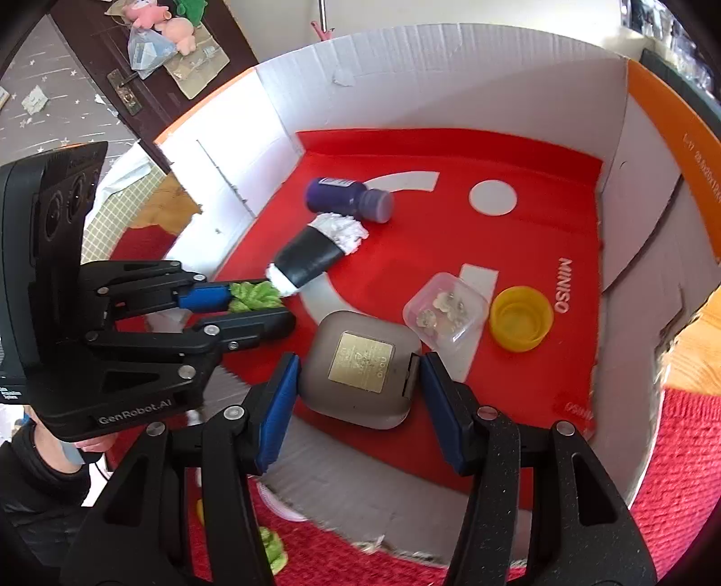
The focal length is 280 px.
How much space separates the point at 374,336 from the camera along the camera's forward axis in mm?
117

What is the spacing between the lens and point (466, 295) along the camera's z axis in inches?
5.46

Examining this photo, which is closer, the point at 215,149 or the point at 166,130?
the point at 166,130

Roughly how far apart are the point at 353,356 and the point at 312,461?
0.05m

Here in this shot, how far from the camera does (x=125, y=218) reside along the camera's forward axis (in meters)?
0.80

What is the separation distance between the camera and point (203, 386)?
93mm

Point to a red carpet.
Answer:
(667, 478)

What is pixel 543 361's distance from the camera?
0.11 metres

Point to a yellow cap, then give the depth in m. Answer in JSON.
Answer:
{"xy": [521, 318], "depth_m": 0.115}

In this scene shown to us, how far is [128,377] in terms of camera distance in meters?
0.07

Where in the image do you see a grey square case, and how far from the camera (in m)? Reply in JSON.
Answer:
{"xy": [361, 374], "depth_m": 0.107}

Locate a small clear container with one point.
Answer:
(446, 311)

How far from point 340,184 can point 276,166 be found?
0.332ft

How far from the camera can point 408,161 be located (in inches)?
7.85

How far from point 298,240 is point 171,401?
115 millimetres

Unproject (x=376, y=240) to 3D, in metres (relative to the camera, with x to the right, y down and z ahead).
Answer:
(0.011, -0.030, 0.174)

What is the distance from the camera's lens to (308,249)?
159mm

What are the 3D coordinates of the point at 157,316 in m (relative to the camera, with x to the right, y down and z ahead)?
(-0.143, 0.021, 0.159)

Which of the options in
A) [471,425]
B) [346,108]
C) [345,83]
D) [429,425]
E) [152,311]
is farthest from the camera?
[346,108]

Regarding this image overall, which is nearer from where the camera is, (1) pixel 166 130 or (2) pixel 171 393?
(2) pixel 171 393

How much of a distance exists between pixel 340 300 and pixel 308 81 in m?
0.18
